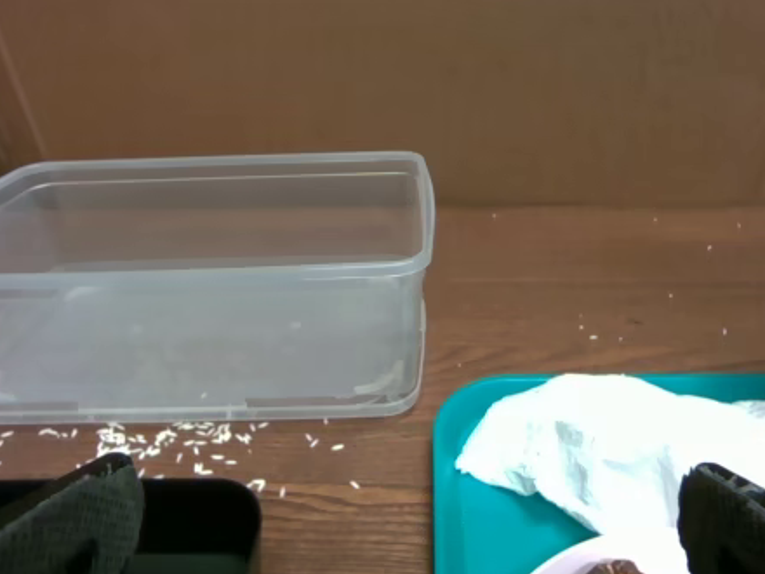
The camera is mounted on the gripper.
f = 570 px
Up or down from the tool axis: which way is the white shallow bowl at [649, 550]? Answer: down
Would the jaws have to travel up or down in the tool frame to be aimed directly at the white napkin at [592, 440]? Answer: down
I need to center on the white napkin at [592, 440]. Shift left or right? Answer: right
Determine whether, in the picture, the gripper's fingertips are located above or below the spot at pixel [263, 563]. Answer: above
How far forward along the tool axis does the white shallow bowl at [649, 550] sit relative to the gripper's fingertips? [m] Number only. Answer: 0.094
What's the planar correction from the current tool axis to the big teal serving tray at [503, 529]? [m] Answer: right 0.043 and down 0.151
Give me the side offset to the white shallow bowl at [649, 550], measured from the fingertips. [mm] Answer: right 101
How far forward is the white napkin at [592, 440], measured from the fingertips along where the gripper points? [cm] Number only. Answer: 13.5
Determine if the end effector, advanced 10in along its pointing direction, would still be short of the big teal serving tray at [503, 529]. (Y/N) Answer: N
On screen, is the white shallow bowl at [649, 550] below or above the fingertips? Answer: below
